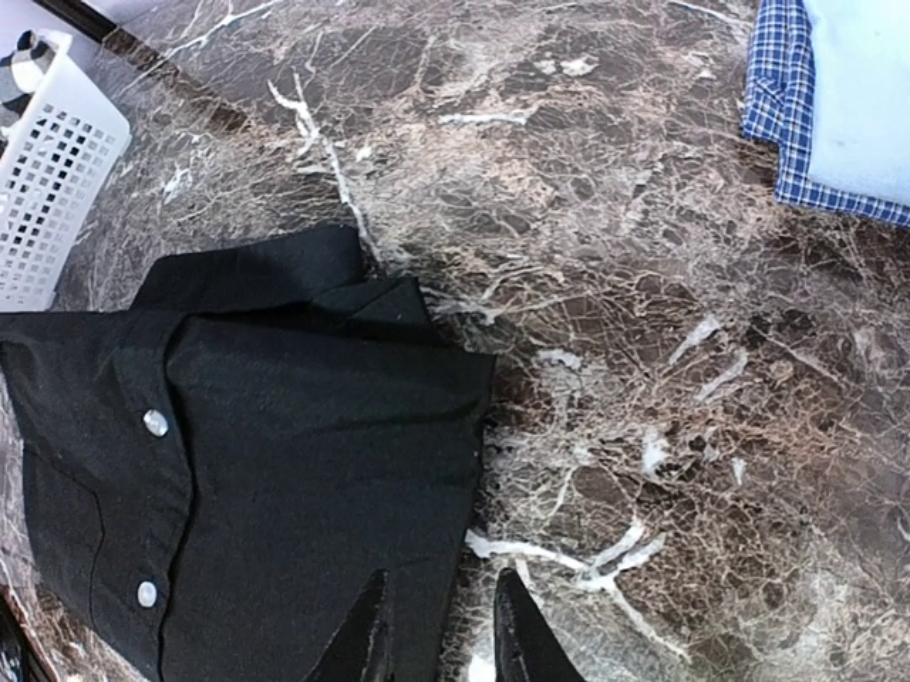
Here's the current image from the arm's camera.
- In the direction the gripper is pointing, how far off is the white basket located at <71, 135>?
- About 254 millimeters.
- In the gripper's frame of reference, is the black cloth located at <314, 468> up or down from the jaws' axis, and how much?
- Down: 31 millimeters.
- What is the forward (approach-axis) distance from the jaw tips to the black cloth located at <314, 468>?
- About 75 millimeters.
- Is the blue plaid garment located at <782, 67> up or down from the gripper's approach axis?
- Up.
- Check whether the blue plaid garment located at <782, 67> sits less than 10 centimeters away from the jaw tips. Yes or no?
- No.
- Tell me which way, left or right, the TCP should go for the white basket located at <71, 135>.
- Left.
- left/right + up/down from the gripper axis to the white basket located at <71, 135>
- Left: 286 millimeters / up: 111 millimeters.
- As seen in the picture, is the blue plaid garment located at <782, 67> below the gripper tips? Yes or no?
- No.
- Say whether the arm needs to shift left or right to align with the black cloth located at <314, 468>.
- Left.
